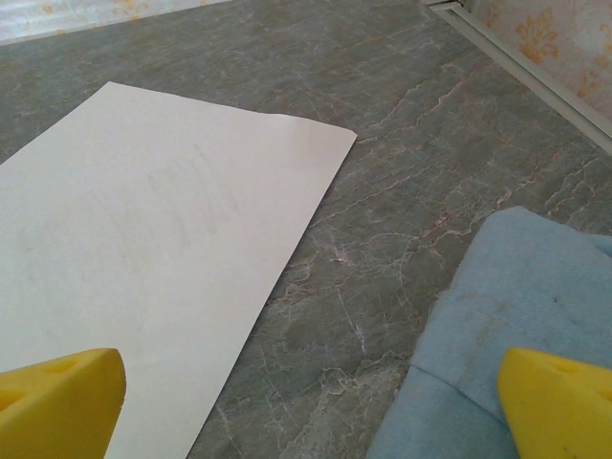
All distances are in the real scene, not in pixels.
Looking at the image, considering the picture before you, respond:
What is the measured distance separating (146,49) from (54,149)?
13.4cm

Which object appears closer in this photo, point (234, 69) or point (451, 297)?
point (451, 297)

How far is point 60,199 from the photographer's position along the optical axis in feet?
0.721

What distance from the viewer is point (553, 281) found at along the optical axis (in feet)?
0.364

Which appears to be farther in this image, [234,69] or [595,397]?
[234,69]

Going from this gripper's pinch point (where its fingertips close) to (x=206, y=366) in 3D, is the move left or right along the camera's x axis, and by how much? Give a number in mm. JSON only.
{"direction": "left", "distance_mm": 43}

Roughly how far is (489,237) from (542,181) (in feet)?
0.325

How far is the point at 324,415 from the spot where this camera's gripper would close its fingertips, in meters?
0.058

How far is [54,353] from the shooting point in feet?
0.530

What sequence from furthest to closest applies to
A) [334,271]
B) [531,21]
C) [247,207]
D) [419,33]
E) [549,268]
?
1. [531,21]
2. [419,33]
3. [247,207]
4. [334,271]
5. [549,268]

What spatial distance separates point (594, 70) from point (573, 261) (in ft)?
0.925

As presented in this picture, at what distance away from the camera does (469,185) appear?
0.670 ft

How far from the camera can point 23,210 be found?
0.710 ft

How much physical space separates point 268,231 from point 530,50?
33.7 centimetres

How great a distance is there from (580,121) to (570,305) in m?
0.179

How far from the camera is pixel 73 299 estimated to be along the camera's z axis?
6.97 inches

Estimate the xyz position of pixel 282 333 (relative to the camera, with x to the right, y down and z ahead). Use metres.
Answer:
(-0.012, 0.046, 0.160)

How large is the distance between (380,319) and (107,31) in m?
0.376

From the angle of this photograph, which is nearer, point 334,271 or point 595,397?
point 595,397

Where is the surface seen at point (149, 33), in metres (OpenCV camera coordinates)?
(-0.149, -0.179, 0.345)

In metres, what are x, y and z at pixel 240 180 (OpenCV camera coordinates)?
(-0.041, -0.027, 0.219)

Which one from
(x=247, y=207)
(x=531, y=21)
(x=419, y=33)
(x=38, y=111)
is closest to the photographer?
(x=247, y=207)

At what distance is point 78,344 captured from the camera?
163 millimetres

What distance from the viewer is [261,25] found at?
34.1 cm

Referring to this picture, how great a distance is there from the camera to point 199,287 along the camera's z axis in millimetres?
177

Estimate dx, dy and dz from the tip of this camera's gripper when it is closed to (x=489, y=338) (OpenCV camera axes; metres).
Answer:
(0.051, -0.003, 0.013)

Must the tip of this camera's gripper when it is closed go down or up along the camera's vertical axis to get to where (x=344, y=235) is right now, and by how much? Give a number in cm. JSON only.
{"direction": "up", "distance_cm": 3.0}
